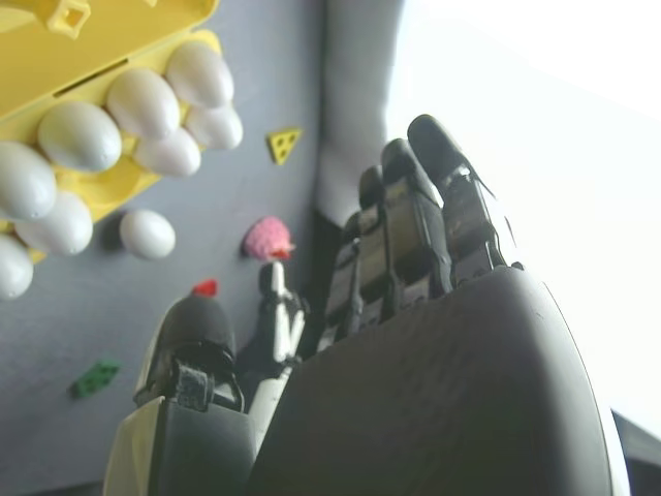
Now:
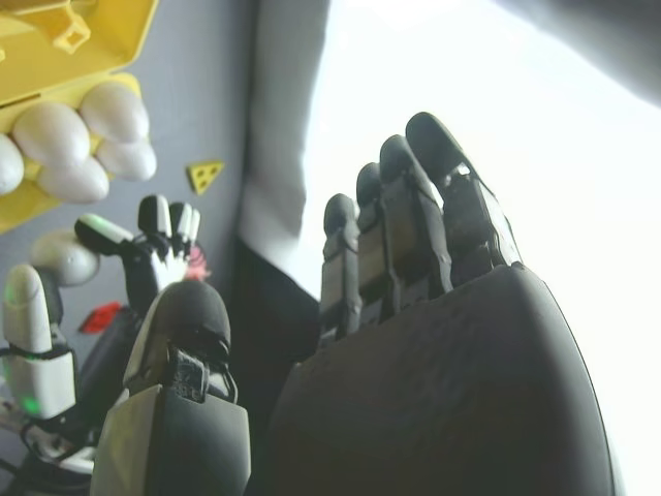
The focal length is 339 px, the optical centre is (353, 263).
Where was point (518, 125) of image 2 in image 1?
out of view
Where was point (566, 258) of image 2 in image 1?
out of view
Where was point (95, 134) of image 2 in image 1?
[183, 102]
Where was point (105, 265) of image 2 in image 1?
[201, 242]
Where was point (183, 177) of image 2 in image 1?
[264, 146]
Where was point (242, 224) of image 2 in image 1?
[319, 196]
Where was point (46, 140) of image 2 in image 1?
[139, 108]
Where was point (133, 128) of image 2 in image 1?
[219, 91]
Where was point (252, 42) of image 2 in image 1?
out of view
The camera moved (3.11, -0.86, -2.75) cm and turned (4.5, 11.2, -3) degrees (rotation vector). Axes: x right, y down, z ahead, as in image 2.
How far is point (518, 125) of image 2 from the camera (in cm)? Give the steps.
In image 1: out of view, so can't triangulate
Estimated depth ≈ 30.2 cm
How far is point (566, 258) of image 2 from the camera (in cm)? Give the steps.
In image 1: out of view, so can't triangulate
Estimated depth ≈ 36.1 cm
